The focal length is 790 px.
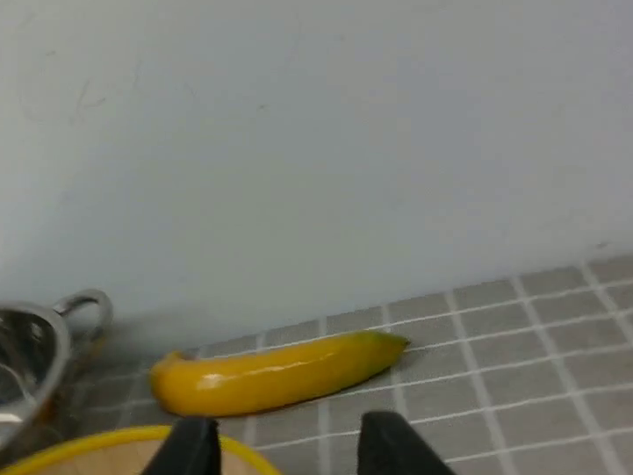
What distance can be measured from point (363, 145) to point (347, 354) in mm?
151

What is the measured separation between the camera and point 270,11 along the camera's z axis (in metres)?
0.520

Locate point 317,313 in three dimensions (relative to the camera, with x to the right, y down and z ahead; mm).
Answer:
(1, 59, 618)

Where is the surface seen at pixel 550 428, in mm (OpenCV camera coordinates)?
(123, 102, 431)

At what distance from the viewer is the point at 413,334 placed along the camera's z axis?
556 millimetres

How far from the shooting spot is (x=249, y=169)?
1.863 feet

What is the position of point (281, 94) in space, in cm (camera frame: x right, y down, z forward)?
(-2.4, -9.7, 54.5)

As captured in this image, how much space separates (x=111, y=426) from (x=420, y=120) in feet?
0.983

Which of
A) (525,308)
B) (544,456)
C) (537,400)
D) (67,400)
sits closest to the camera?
(544,456)

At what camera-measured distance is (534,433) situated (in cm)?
43.0

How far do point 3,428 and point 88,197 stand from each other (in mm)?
177

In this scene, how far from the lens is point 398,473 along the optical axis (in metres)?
0.094

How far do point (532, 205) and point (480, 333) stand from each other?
10.9 cm

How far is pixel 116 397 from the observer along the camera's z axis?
0.572 m

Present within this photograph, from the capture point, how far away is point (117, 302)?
1.999 feet

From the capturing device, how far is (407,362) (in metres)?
0.523

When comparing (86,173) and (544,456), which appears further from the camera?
(86,173)

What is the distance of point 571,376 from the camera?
0.471 meters

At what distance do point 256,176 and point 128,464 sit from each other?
8.90 inches

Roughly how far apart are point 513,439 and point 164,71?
0.319 m

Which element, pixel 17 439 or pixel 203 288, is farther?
pixel 203 288

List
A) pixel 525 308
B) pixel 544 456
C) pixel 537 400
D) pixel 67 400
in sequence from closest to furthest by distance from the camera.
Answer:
pixel 544 456 → pixel 537 400 → pixel 67 400 → pixel 525 308

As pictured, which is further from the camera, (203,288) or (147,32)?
(203,288)
